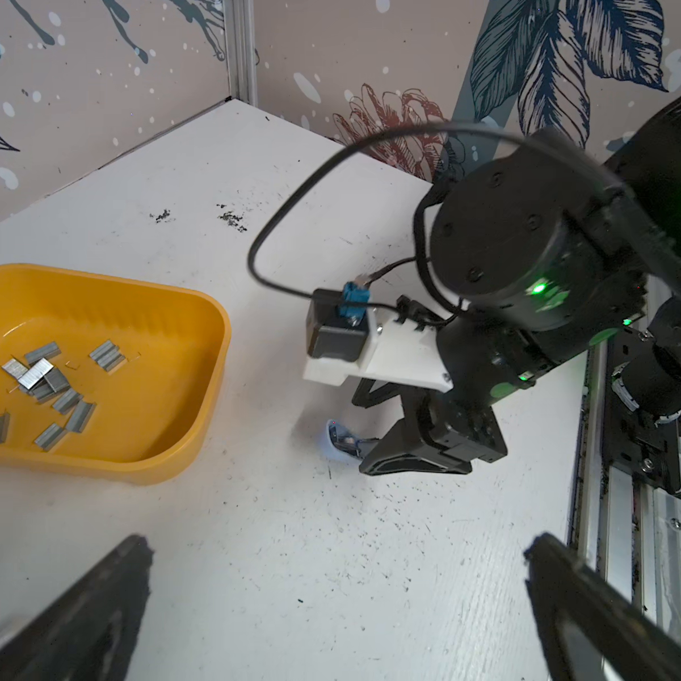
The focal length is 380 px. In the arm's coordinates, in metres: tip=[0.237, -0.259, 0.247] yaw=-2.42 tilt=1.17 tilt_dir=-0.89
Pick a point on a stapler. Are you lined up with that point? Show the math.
Stapler: at (339, 441)
Spot straight below the gripper: (299, 636)
Error right in the picture ≈ 0.026 m
Error up in the picture ≈ 0.120 m
Picture right, in the arm's axes = (cos(yaw), sin(yaw)) = (cos(-2.42), sin(-2.42)) = (-0.751, -0.661)
Picture up, in the arm's axes = (-sin(yaw), cos(yaw)) = (0.661, -0.751)
Move = error right * picture right + error up * picture up = 0.026 * (-0.751, -0.661) + 0.120 * (0.661, -0.751) = (0.060, -0.107) m
New position = tip + move = (0.237, -0.259) + (0.060, -0.107) = (0.297, -0.366) m
Distance to move = sqrt(0.060^2 + (-0.107)^2) = 0.123 m
Lined up (within 0.02 m)? 0.123 >= 0.02, so no
